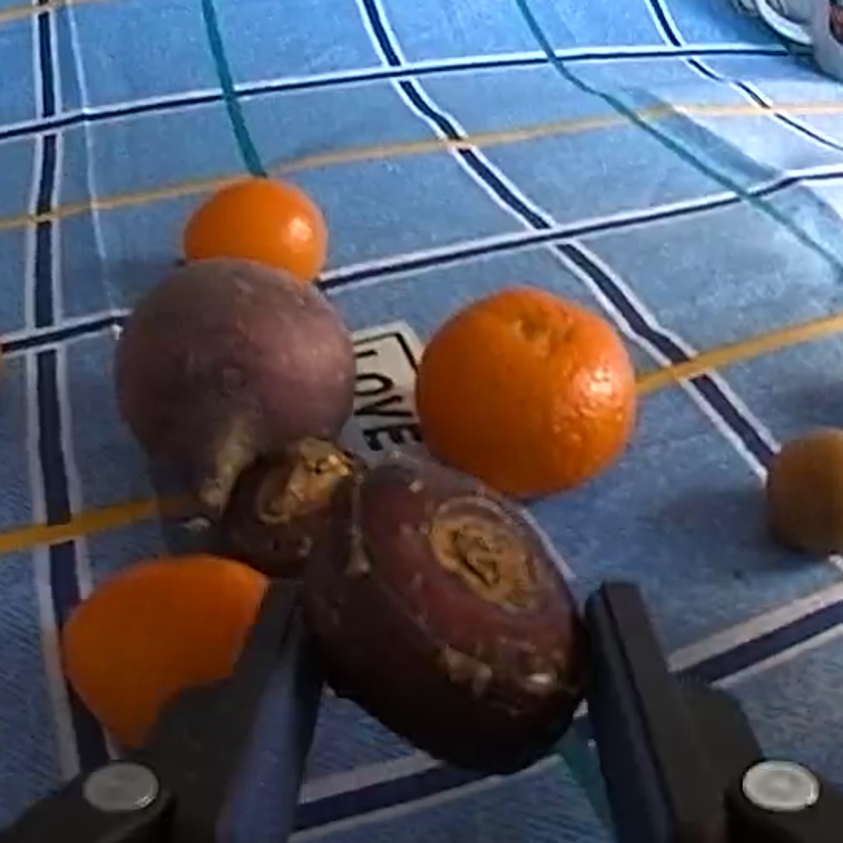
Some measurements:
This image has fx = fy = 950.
Teleop here, how wide is the dark brown round fruit at column 439, row 607 so I can set the jaws? Roughly is fine.
Answer: 0.04 metres
Which of these two is further from the camera: the dark brown round fruit at column 439, row 607, the small brown fruit at column 825, row 482?
(1) the dark brown round fruit
(2) the small brown fruit
Answer: (2)
